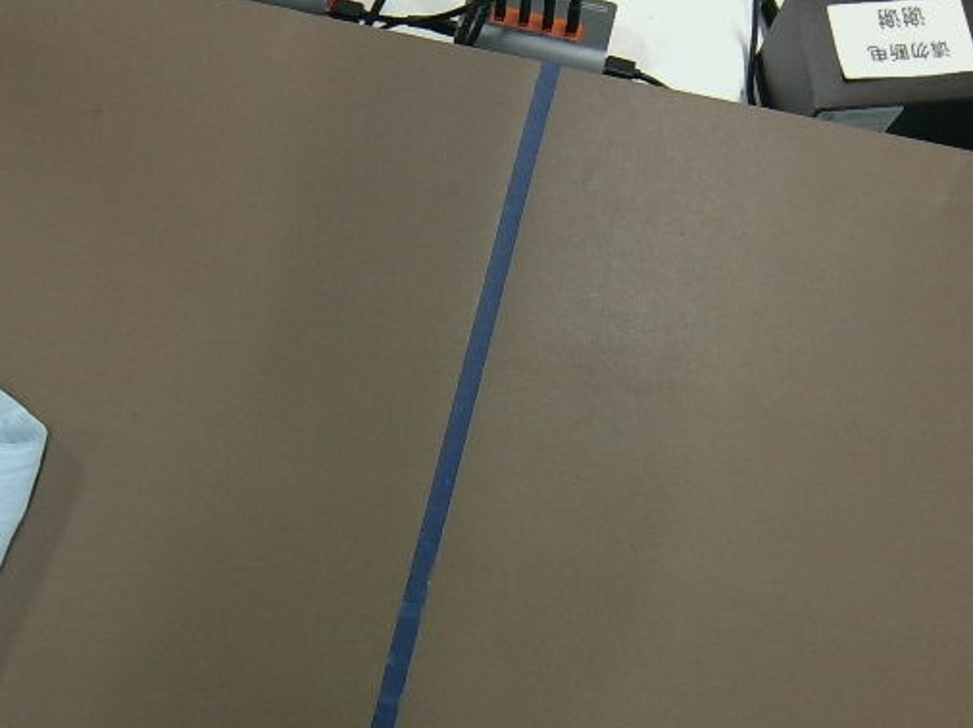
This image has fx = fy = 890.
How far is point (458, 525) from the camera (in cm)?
40.2
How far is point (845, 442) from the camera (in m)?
0.415
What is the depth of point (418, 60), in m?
0.455
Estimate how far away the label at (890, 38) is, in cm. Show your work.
True span ~ 7.9 cm
Endpoints: (836, 43), (970, 33)
Span in pixels = sqrt((970 - 836)**2 + (43 - 33)**2) = 134 px
Distance from the camera = focal length * true span / span in pixels = 890 * 7.9 / 134 = 52.5 cm
